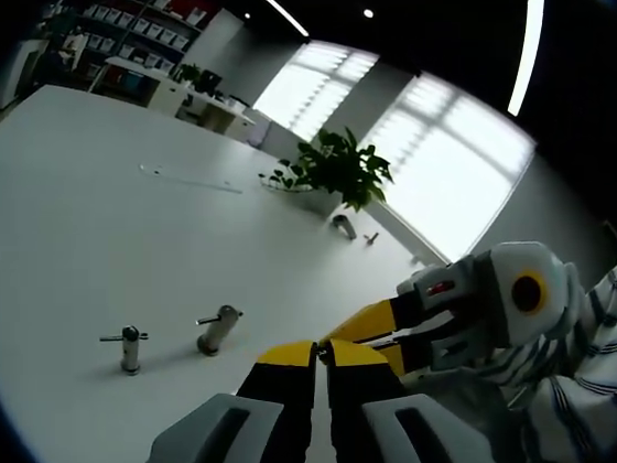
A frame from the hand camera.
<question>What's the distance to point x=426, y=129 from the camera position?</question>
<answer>approximately 230.3 centimeters</answer>
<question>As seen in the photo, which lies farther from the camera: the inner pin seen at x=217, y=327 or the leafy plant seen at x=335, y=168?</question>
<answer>the leafy plant</answer>
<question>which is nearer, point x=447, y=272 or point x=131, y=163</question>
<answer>point x=447, y=272</answer>
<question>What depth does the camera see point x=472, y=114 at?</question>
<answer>approximately 199.0 centimeters</answer>
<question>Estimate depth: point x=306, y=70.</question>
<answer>approximately 334.8 centimeters</answer>
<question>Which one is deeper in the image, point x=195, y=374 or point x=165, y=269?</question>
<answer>point x=165, y=269</answer>
